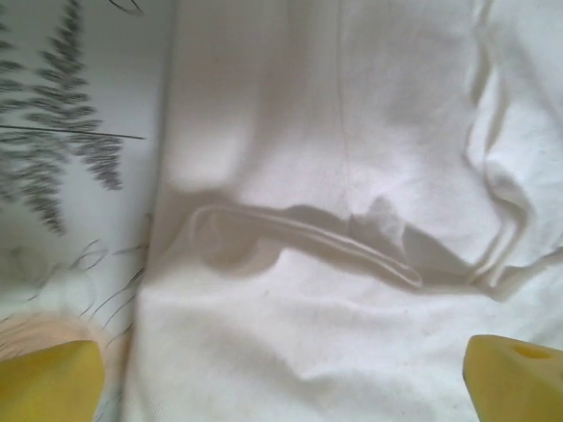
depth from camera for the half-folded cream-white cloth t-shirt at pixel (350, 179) 14.2 cm.
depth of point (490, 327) 20.3 cm.
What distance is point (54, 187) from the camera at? 10.0 cm.
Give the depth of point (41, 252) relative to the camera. 10.3 cm.
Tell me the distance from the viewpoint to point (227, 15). 10.7 cm.
